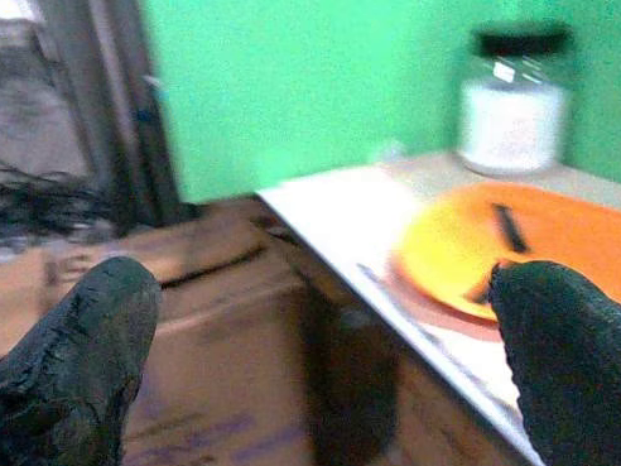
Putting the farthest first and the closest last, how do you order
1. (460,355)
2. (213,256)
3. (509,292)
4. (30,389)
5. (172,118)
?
1. (213,256)
2. (172,118)
3. (460,355)
4. (509,292)
5. (30,389)

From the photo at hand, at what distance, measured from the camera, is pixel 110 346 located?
7.7 cm

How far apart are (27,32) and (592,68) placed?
120.6cm

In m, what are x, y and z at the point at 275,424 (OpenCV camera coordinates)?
(-0.055, 0.301, 0.796)

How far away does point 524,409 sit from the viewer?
0.091m

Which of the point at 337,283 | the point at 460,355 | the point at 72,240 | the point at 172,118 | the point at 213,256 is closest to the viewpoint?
the point at 460,355

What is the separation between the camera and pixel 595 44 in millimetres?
527

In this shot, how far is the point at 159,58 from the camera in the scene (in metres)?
0.525

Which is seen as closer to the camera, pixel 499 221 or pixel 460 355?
pixel 460 355

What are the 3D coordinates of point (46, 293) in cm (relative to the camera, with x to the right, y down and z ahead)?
(-39.1, 9.0, 73.9)

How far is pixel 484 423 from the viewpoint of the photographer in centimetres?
29.6

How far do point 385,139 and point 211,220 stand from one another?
0.415 m

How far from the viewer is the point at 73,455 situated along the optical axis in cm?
6.4

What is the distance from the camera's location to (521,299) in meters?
0.090

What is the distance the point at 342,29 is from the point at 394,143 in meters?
0.146

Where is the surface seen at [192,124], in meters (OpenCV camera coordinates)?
(-0.130, -0.119, 0.559)

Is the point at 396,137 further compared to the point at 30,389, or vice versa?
the point at 396,137

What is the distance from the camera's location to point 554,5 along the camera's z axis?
0.561m

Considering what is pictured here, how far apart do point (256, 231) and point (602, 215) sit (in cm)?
54.3

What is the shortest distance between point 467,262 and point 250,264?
0.435m

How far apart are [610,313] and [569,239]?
0.389 m

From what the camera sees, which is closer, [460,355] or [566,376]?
[566,376]

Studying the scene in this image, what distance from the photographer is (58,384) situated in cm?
6.2
